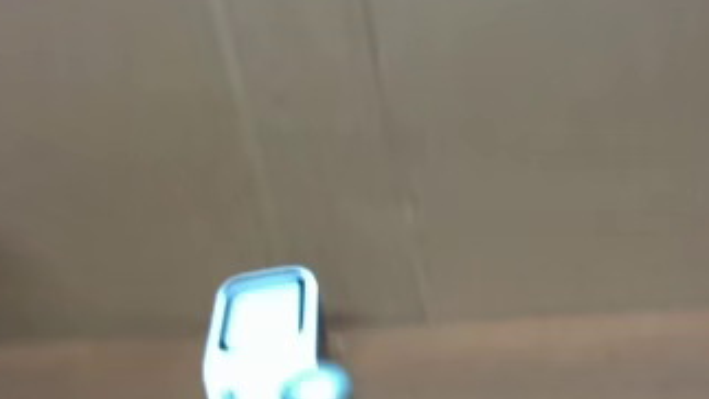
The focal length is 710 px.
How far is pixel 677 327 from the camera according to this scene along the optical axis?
58.0 cm

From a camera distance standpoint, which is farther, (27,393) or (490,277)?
(27,393)

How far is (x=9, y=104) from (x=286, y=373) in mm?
436

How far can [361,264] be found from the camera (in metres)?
0.69

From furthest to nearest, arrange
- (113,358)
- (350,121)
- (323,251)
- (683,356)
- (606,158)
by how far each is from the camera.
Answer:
(113,358), (323,251), (350,121), (606,158), (683,356)

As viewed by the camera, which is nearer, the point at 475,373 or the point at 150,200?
the point at 475,373

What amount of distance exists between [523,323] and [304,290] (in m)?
0.20

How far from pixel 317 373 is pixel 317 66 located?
0.39 metres

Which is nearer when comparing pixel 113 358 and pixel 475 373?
pixel 475 373

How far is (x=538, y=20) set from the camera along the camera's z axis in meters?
0.57

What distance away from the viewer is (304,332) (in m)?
0.56

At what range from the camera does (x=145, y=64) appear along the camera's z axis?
687 millimetres

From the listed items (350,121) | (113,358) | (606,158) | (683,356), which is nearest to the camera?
(683,356)

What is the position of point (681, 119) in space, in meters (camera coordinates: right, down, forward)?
(0.261, -0.064, 0.558)

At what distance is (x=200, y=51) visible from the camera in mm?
665

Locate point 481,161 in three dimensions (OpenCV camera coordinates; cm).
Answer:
(11.2, -3.3, 61.9)

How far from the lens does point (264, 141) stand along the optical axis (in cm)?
67.7

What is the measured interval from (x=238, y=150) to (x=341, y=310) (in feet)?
0.61

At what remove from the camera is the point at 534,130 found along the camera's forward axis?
59.6cm

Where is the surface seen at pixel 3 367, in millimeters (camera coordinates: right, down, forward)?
(-387, 186, 790)

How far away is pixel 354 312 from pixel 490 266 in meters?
0.15

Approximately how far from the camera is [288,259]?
2.333ft

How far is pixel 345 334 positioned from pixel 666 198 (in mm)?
319
